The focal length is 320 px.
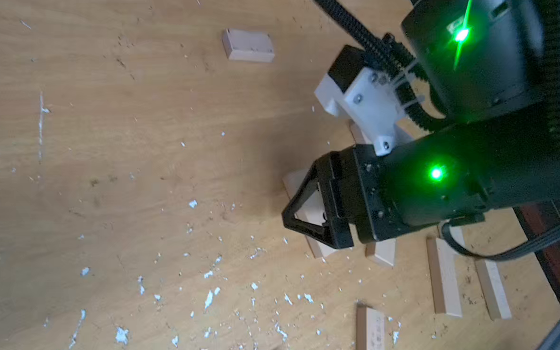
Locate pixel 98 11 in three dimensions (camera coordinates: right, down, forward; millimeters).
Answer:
(-179, -150, 307)

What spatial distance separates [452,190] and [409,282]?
0.242m

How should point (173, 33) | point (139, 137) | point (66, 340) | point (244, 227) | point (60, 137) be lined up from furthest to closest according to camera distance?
point (173, 33)
point (244, 227)
point (139, 137)
point (60, 137)
point (66, 340)

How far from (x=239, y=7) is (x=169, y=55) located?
0.133 meters

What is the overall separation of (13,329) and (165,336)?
0.334 feet

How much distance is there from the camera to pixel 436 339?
0.390 meters

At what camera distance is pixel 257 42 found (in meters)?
0.395

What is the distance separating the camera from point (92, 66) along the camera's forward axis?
0.926 ft

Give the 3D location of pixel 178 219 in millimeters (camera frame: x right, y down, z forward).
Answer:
(-91, 37, 273)

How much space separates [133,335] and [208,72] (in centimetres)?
25.6

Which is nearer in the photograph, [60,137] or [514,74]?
[514,74]

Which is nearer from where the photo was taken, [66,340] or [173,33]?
[66,340]

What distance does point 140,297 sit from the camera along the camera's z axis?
0.759 feet

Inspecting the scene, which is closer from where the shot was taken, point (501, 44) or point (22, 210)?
point (501, 44)

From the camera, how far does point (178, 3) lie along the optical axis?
1.203 ft

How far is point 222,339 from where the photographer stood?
0.254 m

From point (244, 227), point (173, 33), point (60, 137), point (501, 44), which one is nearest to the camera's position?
point (501, 44)

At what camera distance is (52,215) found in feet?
0.719

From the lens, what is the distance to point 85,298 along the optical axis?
211 mm

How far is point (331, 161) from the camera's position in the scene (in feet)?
0.795

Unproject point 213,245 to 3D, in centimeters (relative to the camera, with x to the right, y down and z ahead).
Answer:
(-6.1, 6.1, 28.1)

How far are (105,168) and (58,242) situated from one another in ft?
0.221
